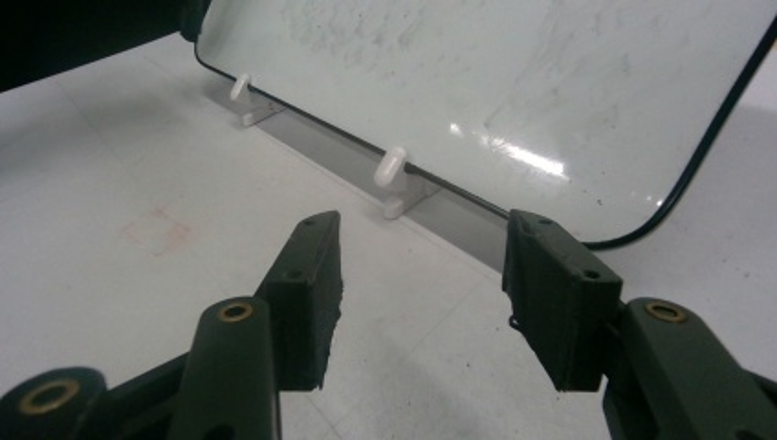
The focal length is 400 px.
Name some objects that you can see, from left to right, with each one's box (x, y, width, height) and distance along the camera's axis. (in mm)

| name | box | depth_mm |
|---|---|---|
| white plastic stand | [231, 73, 53, 53] | 320 |
| white plastic stand | [374, 147, 66, 73] | 216 |

